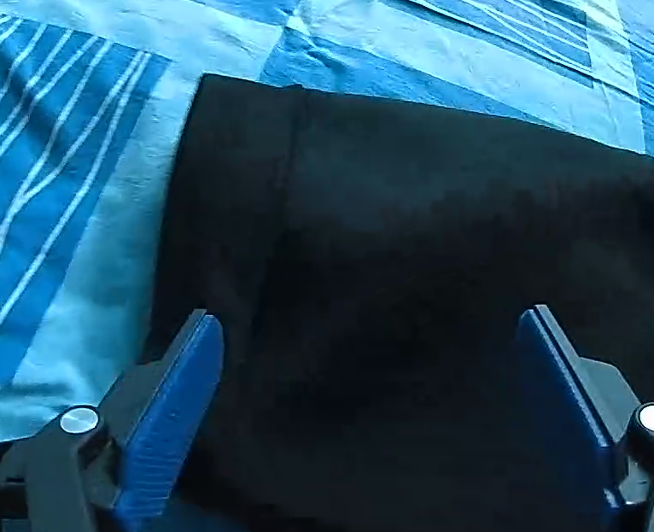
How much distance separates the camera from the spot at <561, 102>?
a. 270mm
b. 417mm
a

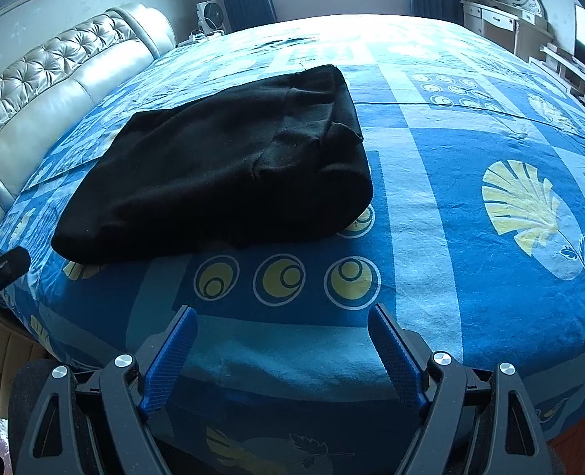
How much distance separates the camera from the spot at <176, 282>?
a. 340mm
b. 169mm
b

